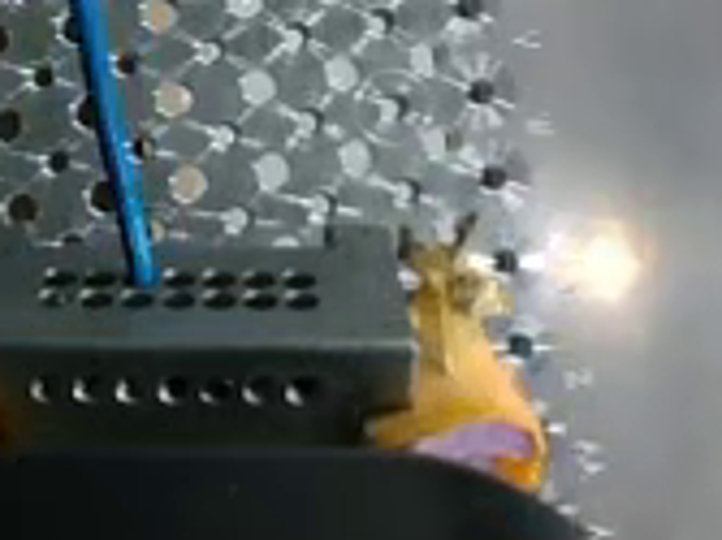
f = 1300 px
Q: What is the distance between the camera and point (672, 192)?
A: 338 millimeters
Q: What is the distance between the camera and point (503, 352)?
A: 332 millimeters
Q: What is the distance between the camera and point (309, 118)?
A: 322 millimeters
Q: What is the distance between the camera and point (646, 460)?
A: 338 millimeters
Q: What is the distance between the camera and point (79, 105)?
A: 314 millimeters
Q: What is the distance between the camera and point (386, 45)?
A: 324 millimeters
